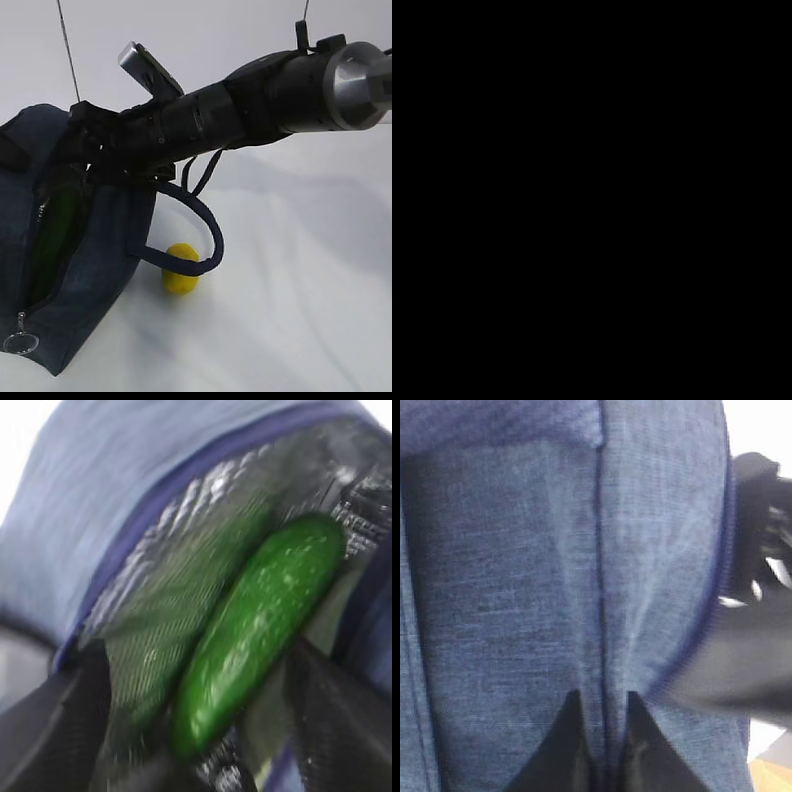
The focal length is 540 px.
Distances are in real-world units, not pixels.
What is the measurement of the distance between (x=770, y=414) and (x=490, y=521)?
0.418 m

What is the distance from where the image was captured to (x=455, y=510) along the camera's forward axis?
0.382ft

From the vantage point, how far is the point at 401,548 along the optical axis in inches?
4.81

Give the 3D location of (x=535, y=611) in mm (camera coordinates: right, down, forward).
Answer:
(-13, 3, 118)

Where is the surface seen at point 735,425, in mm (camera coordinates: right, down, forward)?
(113, -138, 439)

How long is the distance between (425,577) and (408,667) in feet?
0.075

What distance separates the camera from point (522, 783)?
3.19 inches

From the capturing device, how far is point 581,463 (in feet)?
0.339

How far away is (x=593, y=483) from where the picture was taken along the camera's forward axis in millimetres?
102

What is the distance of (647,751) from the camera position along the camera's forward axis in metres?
0.090

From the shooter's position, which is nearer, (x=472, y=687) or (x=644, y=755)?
(x=644, y=755)

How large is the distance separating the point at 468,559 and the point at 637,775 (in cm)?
6.1

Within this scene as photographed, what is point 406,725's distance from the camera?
0.432 ft

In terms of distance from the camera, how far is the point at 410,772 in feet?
0.438

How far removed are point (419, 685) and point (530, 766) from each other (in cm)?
5.3

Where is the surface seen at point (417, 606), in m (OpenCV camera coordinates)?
(-0.041, 0.003, 0.125)

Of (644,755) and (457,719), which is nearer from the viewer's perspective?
(644,755)

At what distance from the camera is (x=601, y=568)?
0.103m

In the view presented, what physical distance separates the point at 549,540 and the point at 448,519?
0.078 feet

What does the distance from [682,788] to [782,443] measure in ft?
1.517
